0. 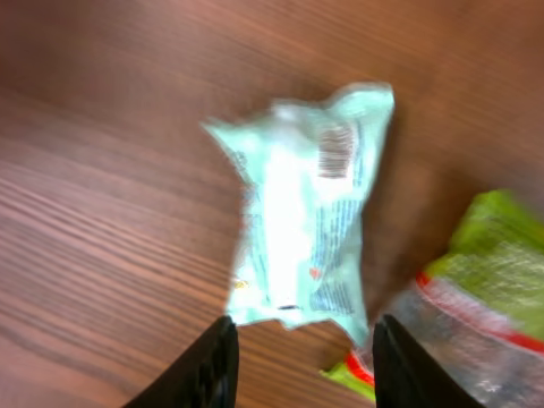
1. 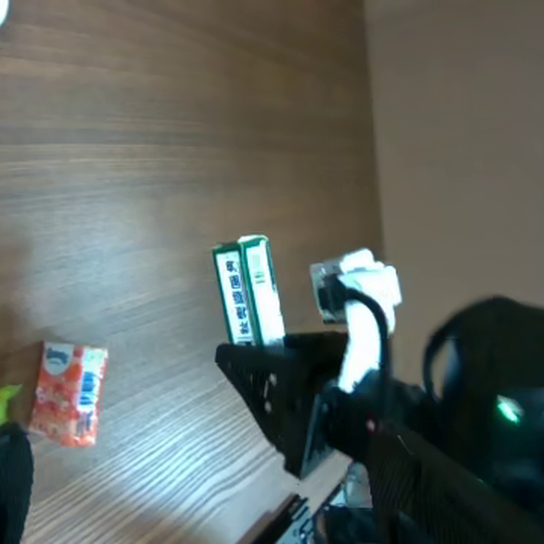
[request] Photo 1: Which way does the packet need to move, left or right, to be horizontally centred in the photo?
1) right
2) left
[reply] 1
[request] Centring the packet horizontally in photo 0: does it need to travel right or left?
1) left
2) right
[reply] 1
